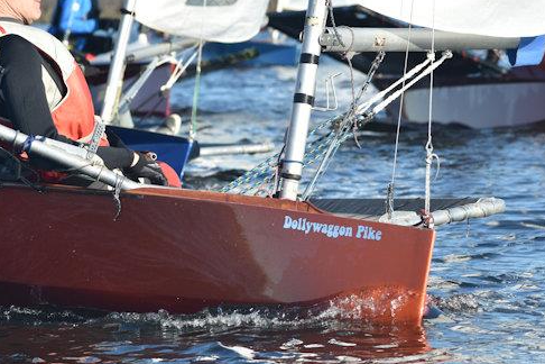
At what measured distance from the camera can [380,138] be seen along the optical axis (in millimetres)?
14549

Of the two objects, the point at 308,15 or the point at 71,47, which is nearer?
the point at 308,15

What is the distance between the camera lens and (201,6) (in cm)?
1043

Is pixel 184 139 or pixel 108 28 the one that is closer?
pixel 184 139

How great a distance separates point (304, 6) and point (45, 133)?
579 inches

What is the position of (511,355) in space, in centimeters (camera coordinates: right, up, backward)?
(99, -71, -556)

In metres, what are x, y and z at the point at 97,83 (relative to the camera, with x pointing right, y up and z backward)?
(-1.52, 0.85, -11.65)

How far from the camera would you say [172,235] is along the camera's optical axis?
5568mm

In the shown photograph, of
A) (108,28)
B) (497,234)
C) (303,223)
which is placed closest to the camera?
(303,223)

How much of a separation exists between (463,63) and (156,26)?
5383mm

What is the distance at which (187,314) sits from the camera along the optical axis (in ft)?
19.3

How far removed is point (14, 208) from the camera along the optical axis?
569 cm

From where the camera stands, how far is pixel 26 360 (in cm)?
548

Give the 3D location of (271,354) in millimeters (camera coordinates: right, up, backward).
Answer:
(-2, -700, -5487)

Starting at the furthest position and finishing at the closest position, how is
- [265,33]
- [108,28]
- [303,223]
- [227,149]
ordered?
[265,33] > [108,28] > [227,149] > [303,223]

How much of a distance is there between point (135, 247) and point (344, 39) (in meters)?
1.31

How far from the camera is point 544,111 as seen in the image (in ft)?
48.1

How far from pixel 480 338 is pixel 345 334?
0.60 meters

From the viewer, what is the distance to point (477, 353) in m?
5.58

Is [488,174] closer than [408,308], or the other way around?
[408,308]

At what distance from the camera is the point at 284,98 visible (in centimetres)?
2038

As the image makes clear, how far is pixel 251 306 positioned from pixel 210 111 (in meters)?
12.5

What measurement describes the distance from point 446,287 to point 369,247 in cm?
151
